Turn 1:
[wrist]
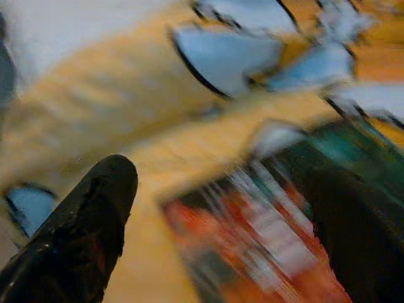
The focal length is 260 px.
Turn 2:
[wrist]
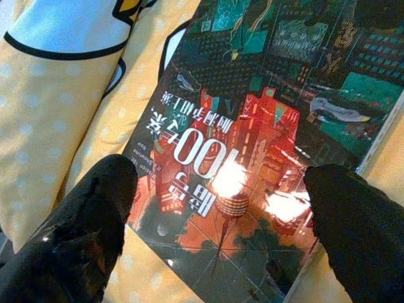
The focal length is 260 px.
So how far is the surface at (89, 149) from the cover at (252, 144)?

roughly 0.175 metres

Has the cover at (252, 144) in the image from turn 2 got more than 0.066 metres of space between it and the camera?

yes

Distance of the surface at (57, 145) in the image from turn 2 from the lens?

roughly 0.233 metres

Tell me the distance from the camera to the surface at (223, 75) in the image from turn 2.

roughly 0.165 metres

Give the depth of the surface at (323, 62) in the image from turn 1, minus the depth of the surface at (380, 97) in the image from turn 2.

0.226 metres

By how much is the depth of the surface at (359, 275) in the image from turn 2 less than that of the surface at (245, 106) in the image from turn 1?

0.212 metres

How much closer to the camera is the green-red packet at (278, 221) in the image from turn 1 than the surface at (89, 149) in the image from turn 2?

0.060 metres

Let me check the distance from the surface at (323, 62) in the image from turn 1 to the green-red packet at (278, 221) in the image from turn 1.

roughly 0.246 metres

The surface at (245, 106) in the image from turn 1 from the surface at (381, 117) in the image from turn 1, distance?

roughly 0.136 metres

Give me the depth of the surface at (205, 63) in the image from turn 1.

roughly 0.269 metres

